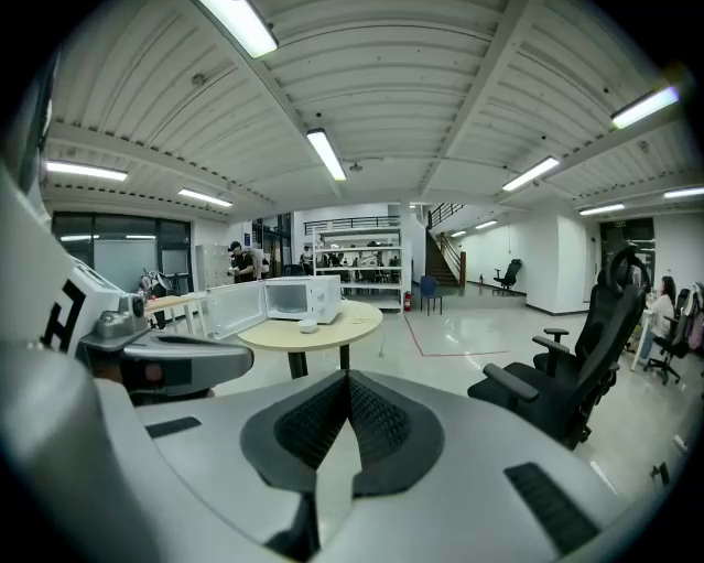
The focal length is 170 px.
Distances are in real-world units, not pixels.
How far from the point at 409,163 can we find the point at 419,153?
1.148 ft

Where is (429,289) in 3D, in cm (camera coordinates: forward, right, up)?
(355.4, 172.4, -16.5)

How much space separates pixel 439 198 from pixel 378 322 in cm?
393.0

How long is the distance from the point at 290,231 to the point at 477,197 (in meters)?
5.56

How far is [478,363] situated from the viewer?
1520 mm

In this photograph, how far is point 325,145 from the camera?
1696 mm

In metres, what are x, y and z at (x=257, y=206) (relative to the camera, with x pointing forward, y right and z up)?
(4.203, -2.694, 2.168)

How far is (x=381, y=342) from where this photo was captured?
2237 mm

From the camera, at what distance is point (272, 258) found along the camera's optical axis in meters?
5.29

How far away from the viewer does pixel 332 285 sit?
0.95 meters

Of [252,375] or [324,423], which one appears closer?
[324,423]

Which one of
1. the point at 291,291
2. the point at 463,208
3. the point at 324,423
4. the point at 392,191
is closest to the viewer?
the point at 324,423

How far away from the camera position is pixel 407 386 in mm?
77

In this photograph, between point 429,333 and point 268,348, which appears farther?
point 429,333

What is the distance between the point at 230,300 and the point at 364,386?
2.932 feet

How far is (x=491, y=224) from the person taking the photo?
4219mm

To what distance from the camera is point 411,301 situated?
13.058 ft
